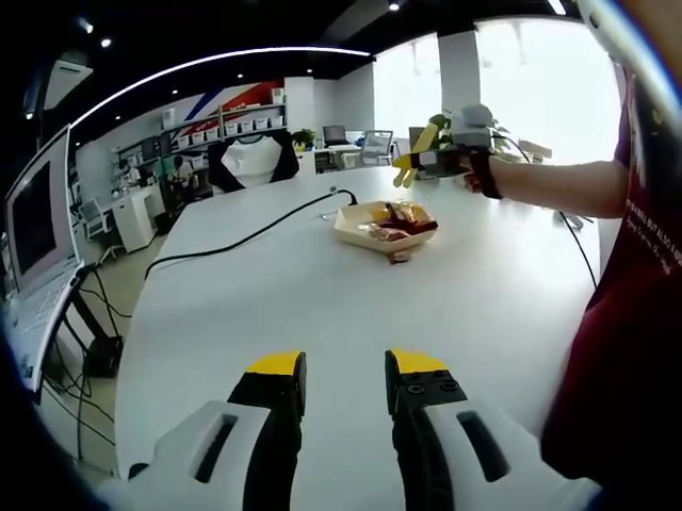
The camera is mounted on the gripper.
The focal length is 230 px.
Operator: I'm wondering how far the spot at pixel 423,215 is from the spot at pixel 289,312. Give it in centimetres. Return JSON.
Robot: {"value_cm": 34.7}
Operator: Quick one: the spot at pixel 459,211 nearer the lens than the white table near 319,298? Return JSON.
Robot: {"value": false}
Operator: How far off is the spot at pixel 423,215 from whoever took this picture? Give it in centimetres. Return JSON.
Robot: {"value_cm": 46.6}
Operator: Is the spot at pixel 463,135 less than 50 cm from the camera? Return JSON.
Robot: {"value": true}
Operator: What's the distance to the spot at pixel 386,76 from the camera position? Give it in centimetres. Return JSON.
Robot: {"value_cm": 294.1}
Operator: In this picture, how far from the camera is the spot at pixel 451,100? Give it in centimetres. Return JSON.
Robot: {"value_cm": 210.0}
